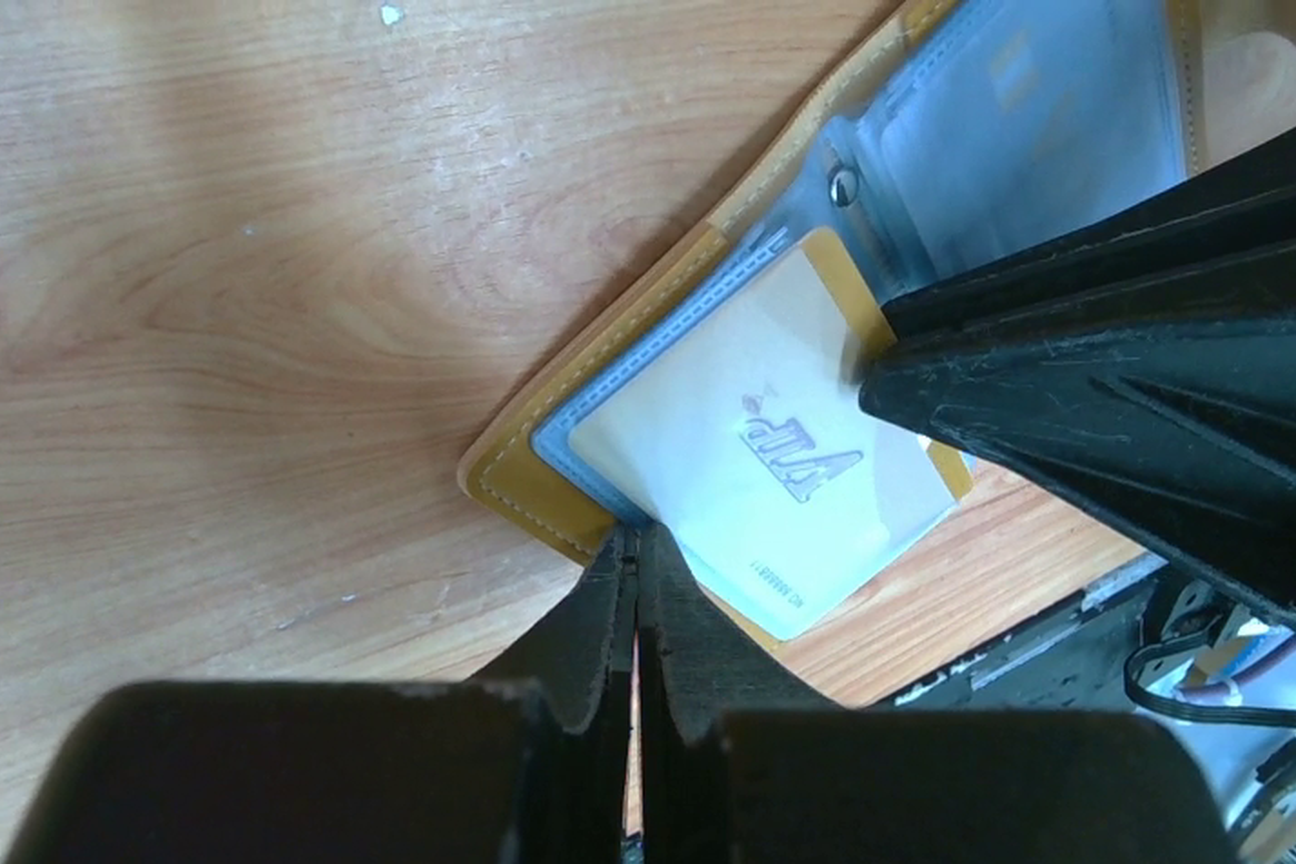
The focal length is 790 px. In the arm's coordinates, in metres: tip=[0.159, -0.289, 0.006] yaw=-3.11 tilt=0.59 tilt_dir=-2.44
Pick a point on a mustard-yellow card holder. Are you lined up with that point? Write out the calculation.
Mustard-yellow card holder: at (527, 487)
Spot straight below the gripper: (625, 523)
Offset right in the image ~ -0.020 m
Offset up in the image ~ 0.017 m
Image right, in the arm's axes = (cos(yaw), sin(yaw)) = (cos(-3.11), sin(-3.11)) = (-1.000, -0.032)
Image up, in the arm's axes = (-sin(yaw), cos(yaw)) = (0.032, -1.000)
Move = offset right * image right + offset up * image up = -0.020 * (-1.000, -0.032) + 0.017 * (0.032, -1.000) = (0.021, -0.016) m
Goal = tip + move = (0.159, -0.289) + (0.021, -0.016) = (0.180, -0.305) m
Distance to move = sqrt(0.021**2 + (-0.016)**2) = 0.026 m
Lined up (within 0.02 m)? 0.026 >= 0.02, so no
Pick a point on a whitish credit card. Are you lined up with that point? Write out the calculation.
Whitish credit card: at (766, 490)
Spot straight below the gripper: (625, 523)
Offset right in the image ~ 0.025 m
Offset up in the image ~ 0.006 m
Image right, in the arm's axes = (cos(yaw), sin(yaw)) = (cos(-3.11), sin(-3.11)) = (-1.000, -0.032)
Image up, in the arm's axes = (-sin(yaw), cos(yaw)) = (0.032, -1.000)
Move = offset right * image right + offset up * image up = 0.025 * (-1.000, -0.032) + 0.006 * (0.032, -1.000) = (-0.025, -0.007) m
Goal = tip + move = (0.159, -0.289) + (-0.025, -0.007) = (0.134, -0.296) m
Distance to move = sqrt((-0.025)**2 + (-0.007)**2) = 0.026 m
Lined up (within 0.02 m)? 0.026 >= 0.02, so no
